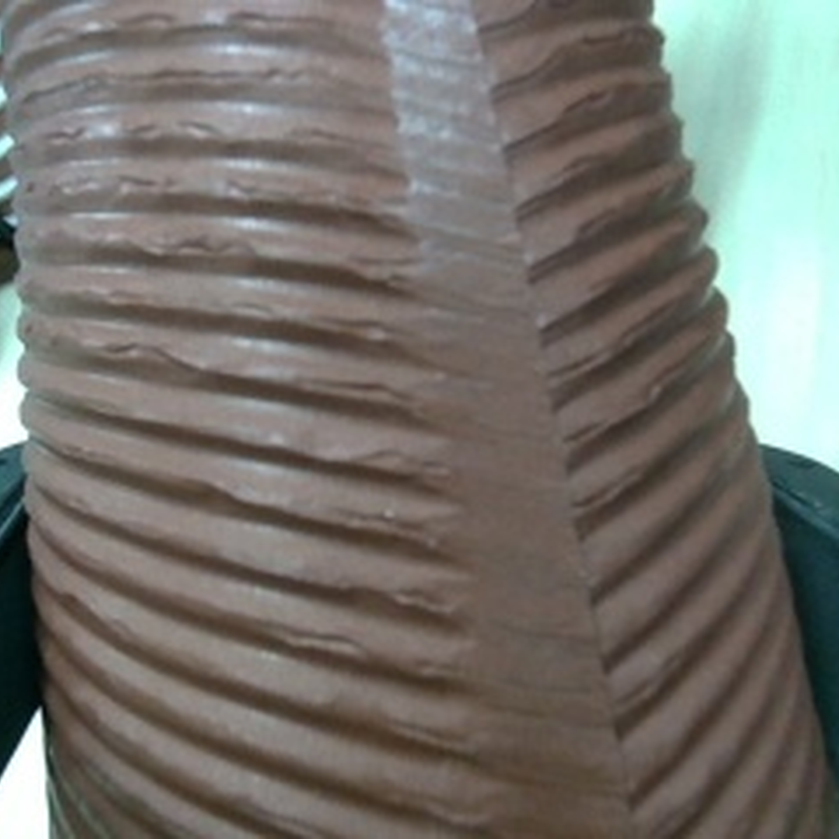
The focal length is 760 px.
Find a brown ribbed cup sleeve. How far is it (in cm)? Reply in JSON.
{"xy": [410, 585], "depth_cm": 5.2}
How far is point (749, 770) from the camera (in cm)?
5.8
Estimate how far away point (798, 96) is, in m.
0.235
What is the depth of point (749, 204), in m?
0.217
